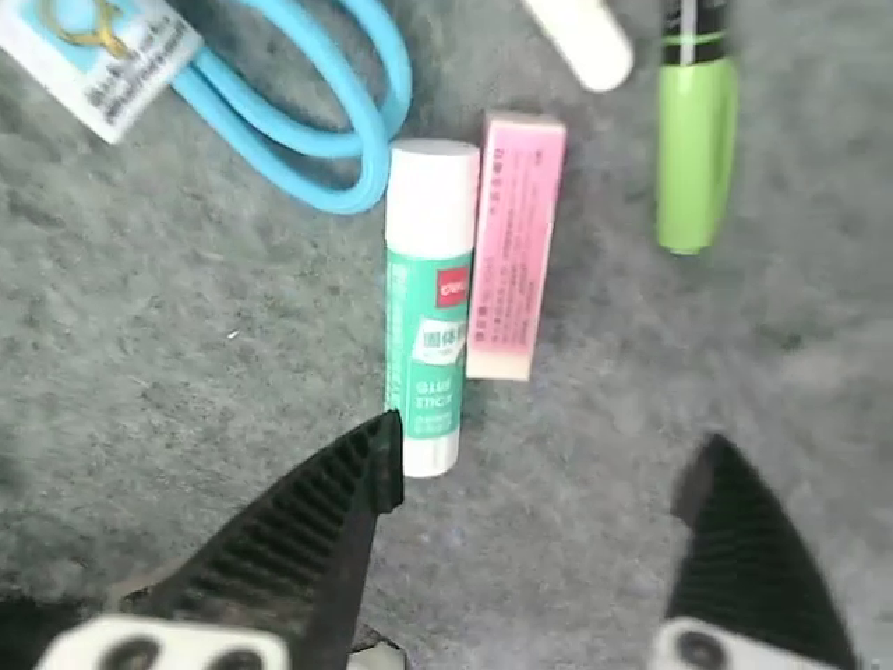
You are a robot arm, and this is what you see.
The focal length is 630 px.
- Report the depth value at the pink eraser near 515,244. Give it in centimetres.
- ~13.9 centimetres
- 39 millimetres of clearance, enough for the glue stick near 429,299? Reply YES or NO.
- YES
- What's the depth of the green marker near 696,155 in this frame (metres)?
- ~0.134 metres
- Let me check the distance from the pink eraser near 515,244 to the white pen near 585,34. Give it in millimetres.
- ~44 millimetres
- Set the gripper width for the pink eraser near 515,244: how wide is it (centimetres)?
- ~1.6 centimetres
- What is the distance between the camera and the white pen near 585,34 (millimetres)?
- ~126 millimetres
